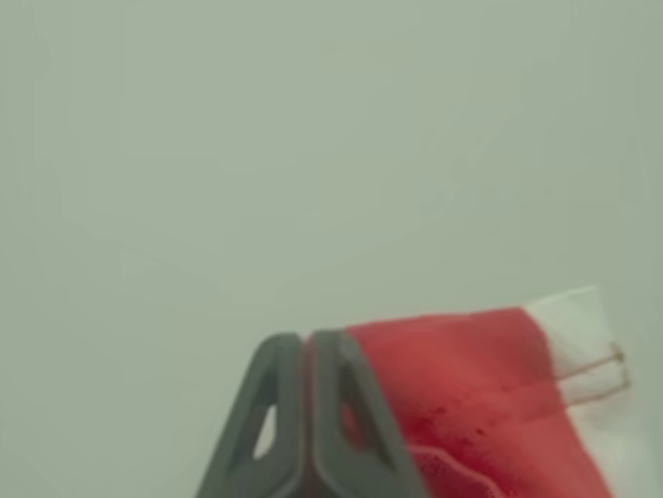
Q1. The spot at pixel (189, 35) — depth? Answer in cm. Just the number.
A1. 52.2

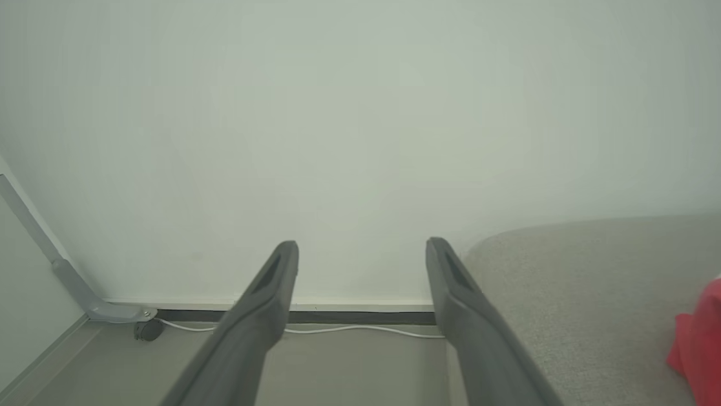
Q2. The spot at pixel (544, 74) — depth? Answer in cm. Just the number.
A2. 43.1

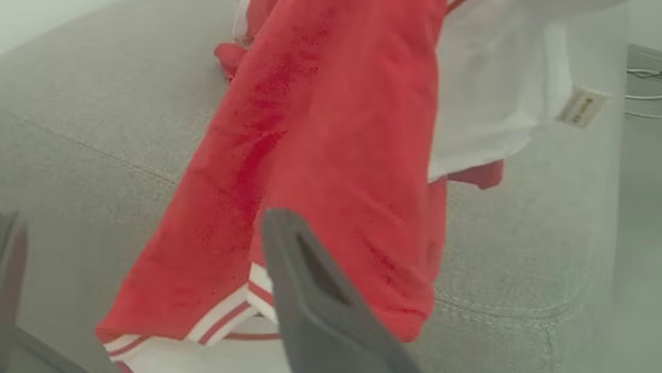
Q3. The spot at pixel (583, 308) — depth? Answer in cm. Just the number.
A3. 41.2

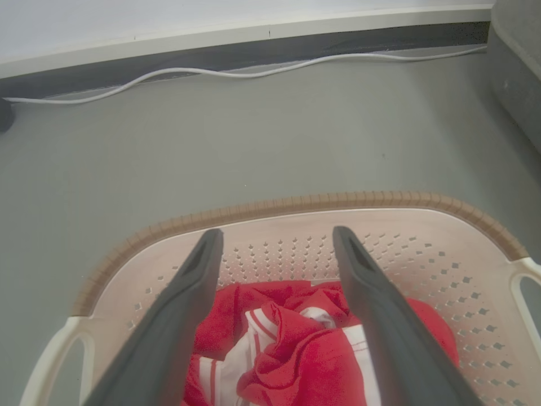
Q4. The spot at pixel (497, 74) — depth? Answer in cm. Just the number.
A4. 36.1

